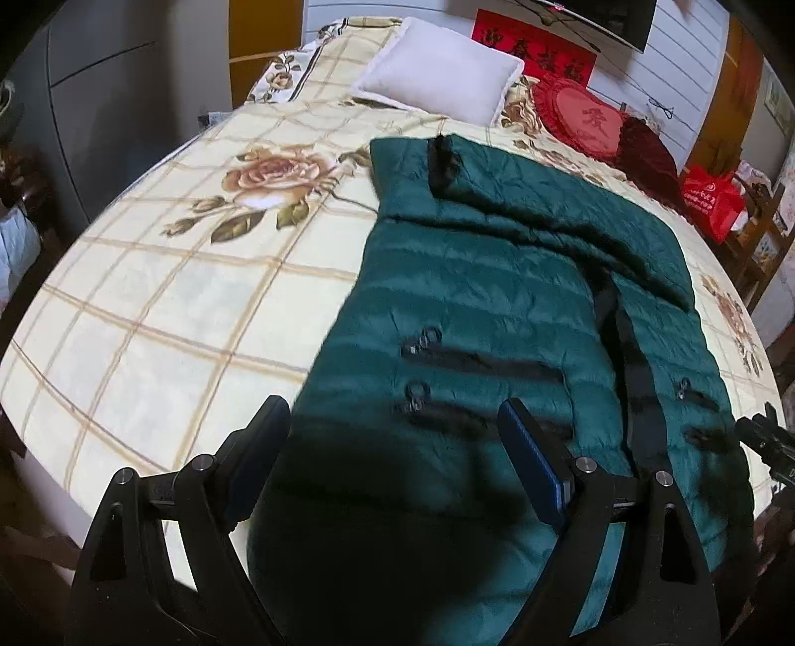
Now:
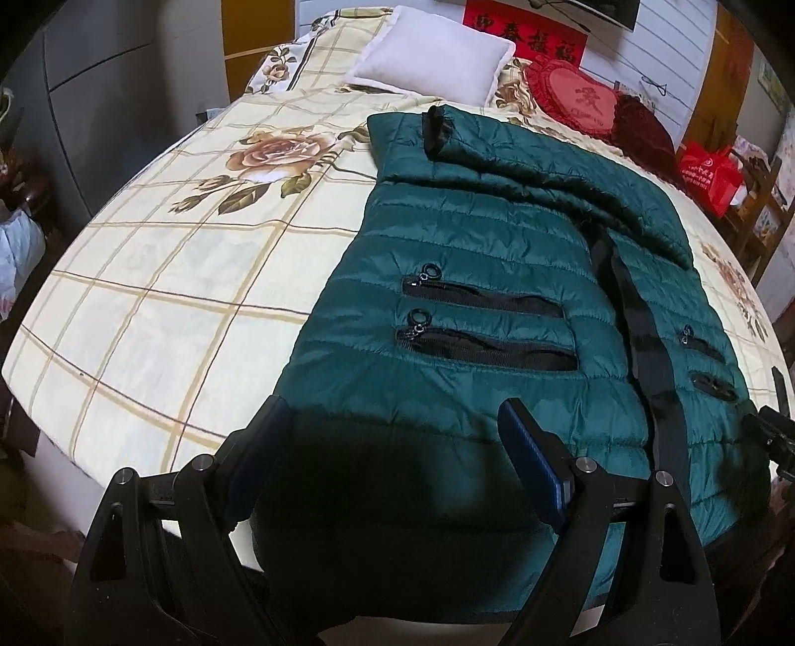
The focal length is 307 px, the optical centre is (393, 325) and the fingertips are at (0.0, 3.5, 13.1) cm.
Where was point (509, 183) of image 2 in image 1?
[516, 227]
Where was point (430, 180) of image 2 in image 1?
[434, 221]
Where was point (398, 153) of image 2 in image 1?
[401, 188]
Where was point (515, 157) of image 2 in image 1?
[524, 199]
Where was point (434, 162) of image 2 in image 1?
[439, 200]
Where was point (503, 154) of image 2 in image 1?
[512, 195]
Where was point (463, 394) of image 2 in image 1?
[458, 472]
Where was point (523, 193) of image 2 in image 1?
[530, 237]
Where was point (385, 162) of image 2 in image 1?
[387, 197]
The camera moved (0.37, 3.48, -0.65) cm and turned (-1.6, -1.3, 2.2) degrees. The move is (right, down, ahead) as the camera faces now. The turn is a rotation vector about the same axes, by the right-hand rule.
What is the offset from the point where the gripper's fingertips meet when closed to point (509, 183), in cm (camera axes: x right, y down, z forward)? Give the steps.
In image 1: (516, 227)
Lens distortion: too large to triangulate
Depth by eye: about 26.5 cm
Right of the camera: about 11.5 cm
Down from the camera: about -14.0 cm
From the fingertips = (right, down, depth) - fingertips = (11.5, -14.0, 26.5) - (0.0, 3.5, 13.1) = (11.5, -17.5, 13.4) cm
Would the fingertips close on that exact spot? no
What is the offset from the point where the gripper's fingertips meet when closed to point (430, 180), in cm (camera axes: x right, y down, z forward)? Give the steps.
In image 1: (434, 221)
Lens distortion: too large to triangulate
Depth by eye: about 26.9 cm
Right of the camera: about 3.5 cm
Down from the camera: about -13.9 cm
From the fingertips = (right, down, depth) - fingertips = (3.5, -13.9, 26.9) - (0.0, 3.5, 13.1) = (3.5, -17.4, 13.8) cm
Would the fingertips close on that exact spot? no
